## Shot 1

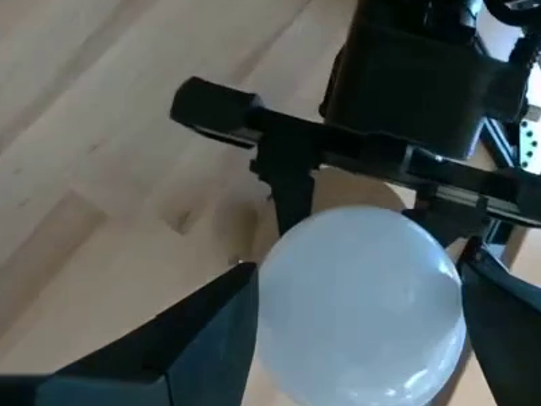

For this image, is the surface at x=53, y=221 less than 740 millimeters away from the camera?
Yes
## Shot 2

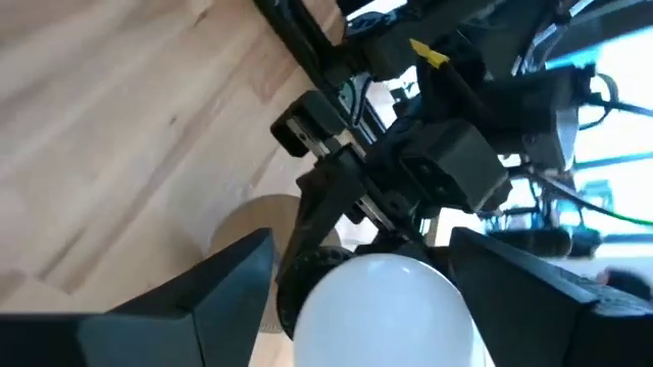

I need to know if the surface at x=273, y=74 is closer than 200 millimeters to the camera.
No
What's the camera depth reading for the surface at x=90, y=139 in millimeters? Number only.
278
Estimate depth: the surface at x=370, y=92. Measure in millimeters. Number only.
639
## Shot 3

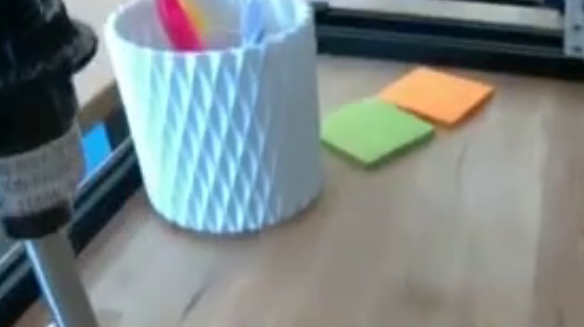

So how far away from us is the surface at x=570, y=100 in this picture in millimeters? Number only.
573
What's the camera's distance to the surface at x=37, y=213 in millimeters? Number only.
188
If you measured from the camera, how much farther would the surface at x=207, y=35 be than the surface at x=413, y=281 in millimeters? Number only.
69
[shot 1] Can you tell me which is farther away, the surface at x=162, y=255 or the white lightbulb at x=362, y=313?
surface at x=162, y=255
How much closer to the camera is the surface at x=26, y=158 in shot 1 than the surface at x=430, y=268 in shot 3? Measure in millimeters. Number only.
97
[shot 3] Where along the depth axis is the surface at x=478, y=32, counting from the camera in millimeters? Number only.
666
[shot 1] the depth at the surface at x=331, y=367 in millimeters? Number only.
105
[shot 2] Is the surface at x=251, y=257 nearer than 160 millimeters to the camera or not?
Yes
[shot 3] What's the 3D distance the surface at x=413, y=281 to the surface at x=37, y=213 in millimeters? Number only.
251
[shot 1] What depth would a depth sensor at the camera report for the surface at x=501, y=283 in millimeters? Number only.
84
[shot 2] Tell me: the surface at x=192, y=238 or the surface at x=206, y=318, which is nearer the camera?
surface at x=206, y=318
